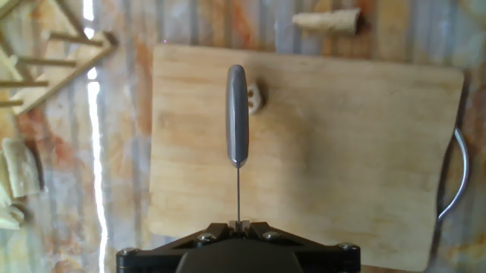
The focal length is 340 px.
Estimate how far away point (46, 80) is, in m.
0.429
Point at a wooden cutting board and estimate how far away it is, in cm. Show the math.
Pixel: (351, 127)
Edge pixels: (152, 143), (440, 170)
Size in the image = sqrt((440 - 152)**2 + (170 - 143)**2) = 289 px
Actual size ~ 33.0 cm
Depth = focal length * actual size / size in the image = 340 * 33.0 / 289 = 38.8 cm
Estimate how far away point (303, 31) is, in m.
0.385
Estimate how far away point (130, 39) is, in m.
0.411
